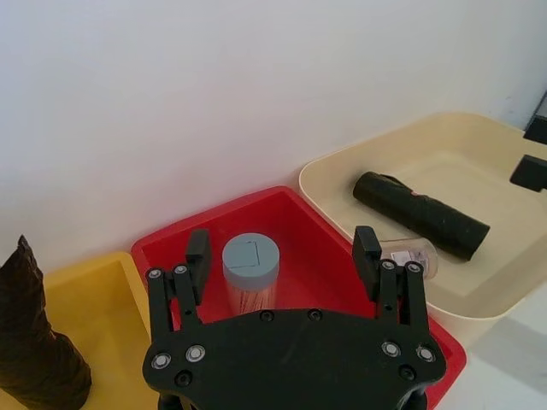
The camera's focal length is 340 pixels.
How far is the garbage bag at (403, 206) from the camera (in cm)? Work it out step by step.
Actual size ≈ 17.0 cm
Endpoints: (355, 182), (480, 245)
Size in pixels = sqrt((480 - 355)^2 + (245 - 182)^2) = 140 px
Depth = focal length * actual size / size in pixels = 340 * 17.0 / 140 = 41.3 cm
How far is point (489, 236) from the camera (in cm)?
43.3
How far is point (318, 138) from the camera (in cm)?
40.4
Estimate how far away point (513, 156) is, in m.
0.497
